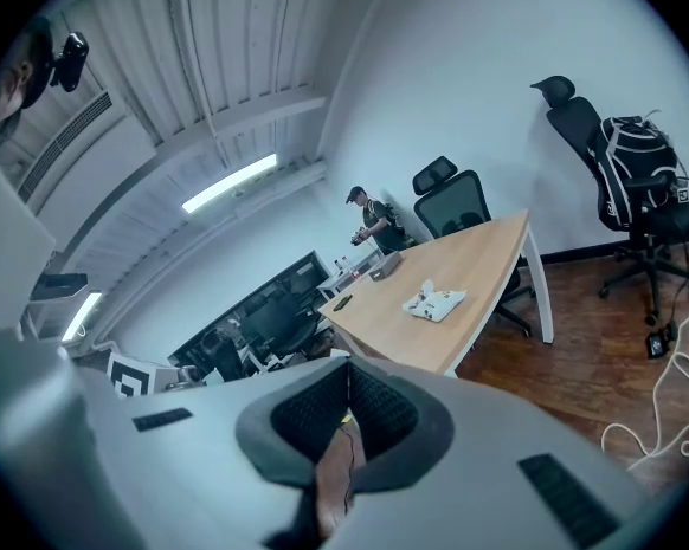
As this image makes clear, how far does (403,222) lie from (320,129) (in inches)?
71.37

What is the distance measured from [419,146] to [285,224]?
2615 millimetres

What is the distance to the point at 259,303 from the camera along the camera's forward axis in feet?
7.388

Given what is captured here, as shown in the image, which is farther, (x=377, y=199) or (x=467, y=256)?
(x=377, y=199)

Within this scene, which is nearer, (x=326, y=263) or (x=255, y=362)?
(x=255, y=362)

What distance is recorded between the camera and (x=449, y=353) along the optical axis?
0.298 metres

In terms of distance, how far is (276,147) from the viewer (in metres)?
2.425

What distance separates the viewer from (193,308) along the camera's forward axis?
8.969 feet

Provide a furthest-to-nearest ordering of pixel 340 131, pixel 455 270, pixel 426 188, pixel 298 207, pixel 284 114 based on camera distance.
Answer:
pixel 298 207 > pixel 340 131 > pixel 284 114 > pixel 426 188 > pixel 455 270

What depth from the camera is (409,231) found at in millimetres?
2295

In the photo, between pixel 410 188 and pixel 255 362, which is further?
pixel 255 362

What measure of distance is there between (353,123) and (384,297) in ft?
7.318

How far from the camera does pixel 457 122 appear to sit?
101.0cm

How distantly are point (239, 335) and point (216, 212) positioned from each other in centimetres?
219.4

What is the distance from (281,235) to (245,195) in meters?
0.969

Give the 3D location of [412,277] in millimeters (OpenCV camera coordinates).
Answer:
(306, 11, 772)

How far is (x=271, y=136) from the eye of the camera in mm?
2137

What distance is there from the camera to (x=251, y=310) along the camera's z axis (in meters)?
2.156

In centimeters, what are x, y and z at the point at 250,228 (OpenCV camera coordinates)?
(-175.8, -85.5, 306.4)

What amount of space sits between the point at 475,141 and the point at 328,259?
2928 millimetres

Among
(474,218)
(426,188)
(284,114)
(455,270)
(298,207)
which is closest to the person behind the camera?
(455,270)

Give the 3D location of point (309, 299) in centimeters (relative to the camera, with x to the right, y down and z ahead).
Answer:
(-69.8, 49.8, 351.5)

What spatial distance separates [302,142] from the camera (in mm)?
2665
